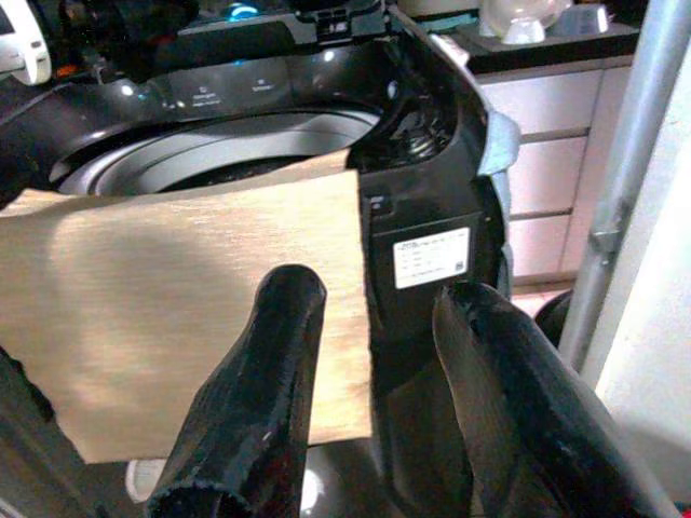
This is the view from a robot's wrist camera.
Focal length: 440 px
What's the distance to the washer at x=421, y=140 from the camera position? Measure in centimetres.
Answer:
Roughly 35.8 cm
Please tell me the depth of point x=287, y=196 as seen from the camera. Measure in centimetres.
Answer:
Roughly 32.3 cm
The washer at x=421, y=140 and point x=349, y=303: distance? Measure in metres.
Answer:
Roughly 0.147 m
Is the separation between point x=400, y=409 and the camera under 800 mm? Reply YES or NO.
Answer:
YES
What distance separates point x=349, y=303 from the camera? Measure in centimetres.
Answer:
Roughly 36.7 cm
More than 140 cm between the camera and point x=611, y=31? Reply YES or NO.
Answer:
NO
